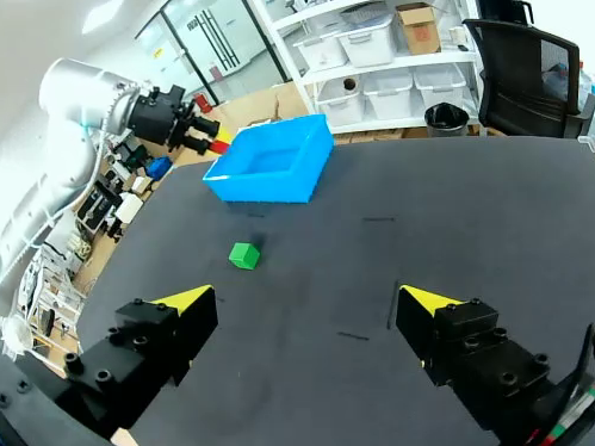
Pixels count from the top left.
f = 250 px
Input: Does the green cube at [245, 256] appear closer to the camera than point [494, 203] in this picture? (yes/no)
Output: no
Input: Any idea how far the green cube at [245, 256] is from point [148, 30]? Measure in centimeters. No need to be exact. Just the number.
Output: 507
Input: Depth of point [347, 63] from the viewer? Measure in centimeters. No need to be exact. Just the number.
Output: 123
